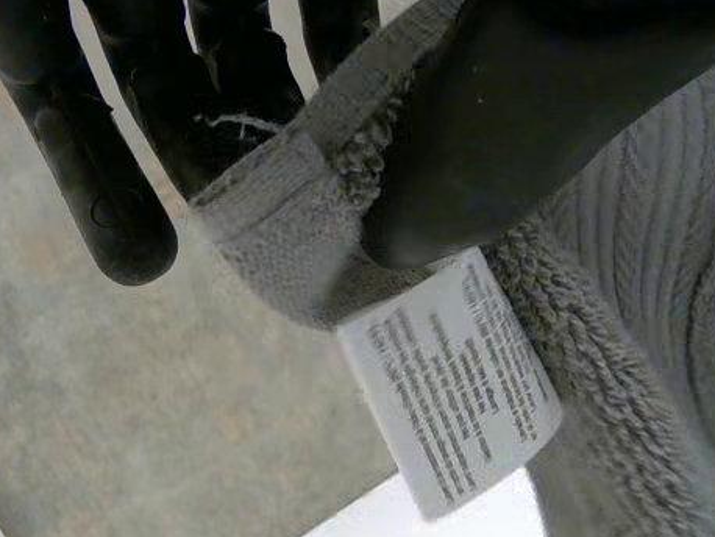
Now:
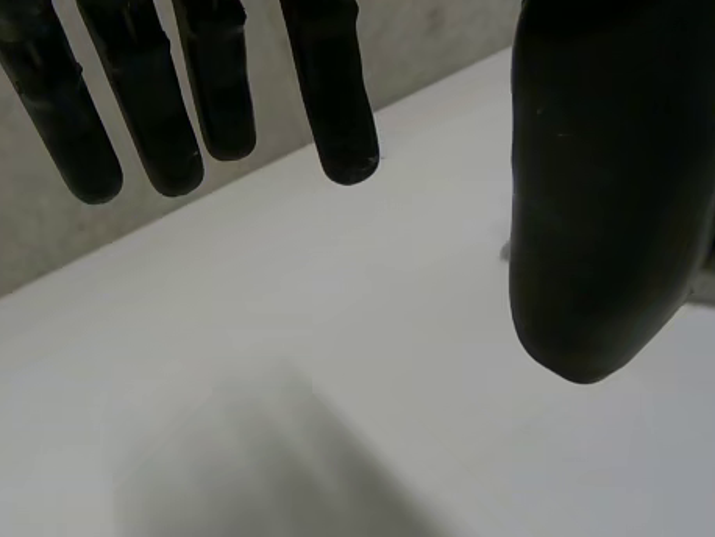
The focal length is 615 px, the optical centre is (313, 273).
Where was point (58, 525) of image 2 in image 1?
out of view
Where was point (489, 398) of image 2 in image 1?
out of view
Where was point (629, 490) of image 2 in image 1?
out of view
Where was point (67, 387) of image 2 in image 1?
out of view
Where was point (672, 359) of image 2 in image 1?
out of view
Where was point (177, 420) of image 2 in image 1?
out of view
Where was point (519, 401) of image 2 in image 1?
out of view
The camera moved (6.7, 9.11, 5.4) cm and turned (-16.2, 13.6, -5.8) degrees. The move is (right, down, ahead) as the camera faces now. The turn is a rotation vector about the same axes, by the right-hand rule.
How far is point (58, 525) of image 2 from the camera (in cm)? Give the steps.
Match in image 1: out of view, so can't triangulate
Depth ≈ 29.3 cm
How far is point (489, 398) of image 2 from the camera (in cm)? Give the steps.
Match in image 1: out of view, so can't triangulate
Depth ≈ 28.1 cm
